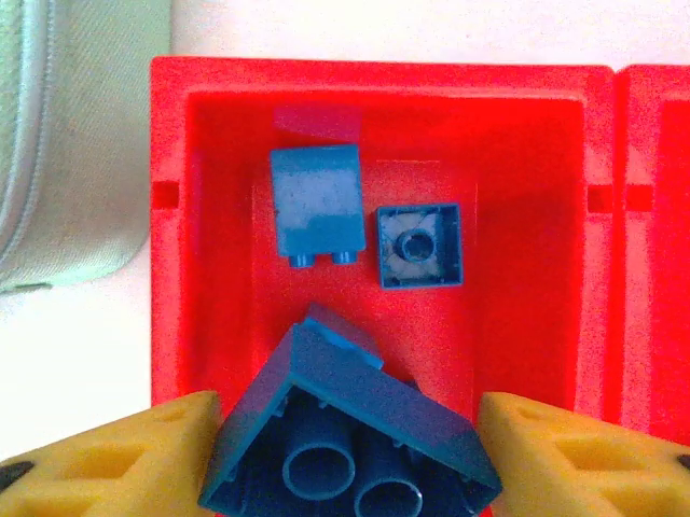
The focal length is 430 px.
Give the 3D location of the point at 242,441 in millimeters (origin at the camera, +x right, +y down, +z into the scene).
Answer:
(-18, 32, 74)

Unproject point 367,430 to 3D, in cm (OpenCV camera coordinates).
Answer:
(0.4, 3.5, 8.6)

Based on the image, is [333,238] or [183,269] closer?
[183,269]

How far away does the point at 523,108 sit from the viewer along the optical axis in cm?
11.2

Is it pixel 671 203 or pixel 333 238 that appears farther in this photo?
pixel 671 203

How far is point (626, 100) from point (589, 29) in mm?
104

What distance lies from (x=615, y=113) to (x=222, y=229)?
0.12 m

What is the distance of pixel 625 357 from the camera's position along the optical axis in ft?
0.35

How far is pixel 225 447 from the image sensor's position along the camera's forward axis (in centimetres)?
7.9

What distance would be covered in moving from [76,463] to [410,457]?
59 millimetres

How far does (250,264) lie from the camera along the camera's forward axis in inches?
6.91

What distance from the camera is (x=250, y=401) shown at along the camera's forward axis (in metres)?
0.08

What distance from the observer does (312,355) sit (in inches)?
3.21

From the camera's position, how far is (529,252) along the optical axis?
0.14 meters

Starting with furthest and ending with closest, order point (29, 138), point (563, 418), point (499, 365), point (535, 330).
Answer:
point (499, 365)
point (535, 330)
point (29, 138)
point (563, 418)

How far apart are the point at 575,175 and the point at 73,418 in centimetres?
21.6

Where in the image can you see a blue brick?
(356, 425)

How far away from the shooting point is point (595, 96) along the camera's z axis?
0.11 meters
